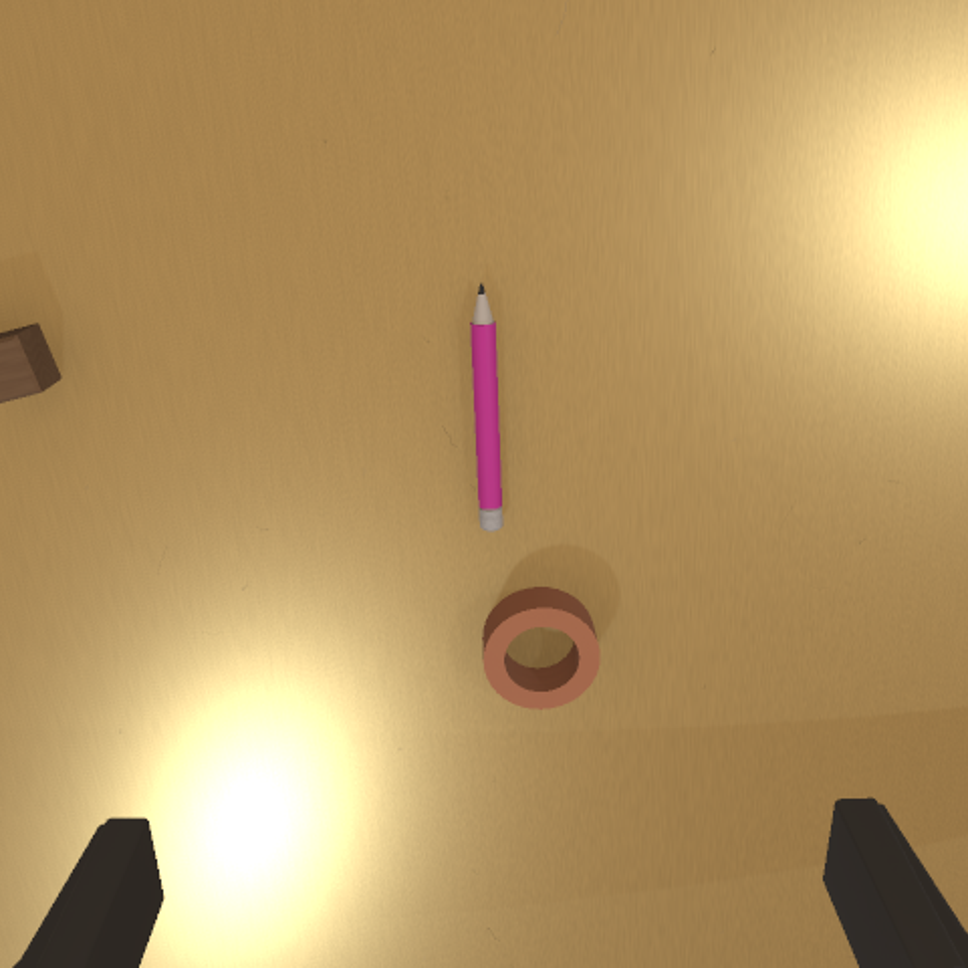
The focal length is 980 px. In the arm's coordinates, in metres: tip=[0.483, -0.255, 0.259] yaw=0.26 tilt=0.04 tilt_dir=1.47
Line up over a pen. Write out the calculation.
Pen: pixel (487, 414)
Going straight down, the gripper lands at: (473, 395)
Gap right in the image ~ 0.005 m
Gap up in the image ~ -0.005 m
Image right, in the arm's axes = (cos(yaw), sin(yaw)) = (cos(0.26), sin(0.26)) = (0.966, 0.257)
Image up, in the arm's axes = (-sin(yaw), cos(yaw)) = (-0.257, 0.966)
Move = gap right * image right + gap up * image up = 0.005 * (0.966, 0.257) + (-0.005) * (-0.257, 0.966) = (0.006, -0.004) m
Goal = tip + move = (0.483, -0.255) + (0.006, -0.004) = (0.489, -0.259) m
Length of the move = sqrt(0.006**2 + (-0.004)**2) = 0.007 m
Lined up to begin with (within 0.02 m)? 0.007 < 0.02, so yes
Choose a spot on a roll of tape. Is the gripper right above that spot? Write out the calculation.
Roll of tape: pixel (549, 678)
Going straight down, the gripper lands at: (473, 395)
Gap right in the image ~ 0.030 m
Gap up in the image ~ -0.128 m
Image right, in the arm's axes = (cos(yaw), sin(yaw)) = (cos(0.26), sin(0.26)) = (0.966, 0.257)
Image up, in the arm's axes = (-sin(yaw), cos(yaw)) = (-0.257, 0.966)
Move = gap right * image right + gap up * image up = 0.030 * (0.966, 0.257) + (-0.128) * (-0.257, 0.966) = (0.062, -0.116) m
Goal = tip + move = (0.483, -0.255) + (0.062, -0.116) = (0.545, -0.371) m
Length of the move = sqrt(0.062**2 + (-0.116)**2) = 0.132 m
Lined up (within 0.02 m)? 0.132 >= 0.02, so no
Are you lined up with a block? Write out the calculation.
Block: pixel (7, 366)
Going straight down, the gripper lands at: (473, 395)
Gap right in the image ~ -0.170 m
Gap up in the image ~ 0.022 m
Image right, in the arm's axes = (cos(yaw), sin(yaw)) = (cos(0.26), sin(0.26)) = (0.966, 0.257)
Image up, in the arm's axes = (-sin(yaw), cos(yaw)) = (-0.257, 0.966)
Move = gap right * image right + gap up * image up = -0.170 * (0.966, 0.257) + 0.022 * (-0.257, 0.966) = (-0.170, -0.022) m
Goal = tip + move = (0.483, -0.255) + (-0.170, -0.022) = (0.313, -0.277) m
Length of the move = sqrt((-0.170)**2 + (-0.022)**2) = 0.171 m
Lined up (within 0.02 m)? 0.171 >= 0.02, so no
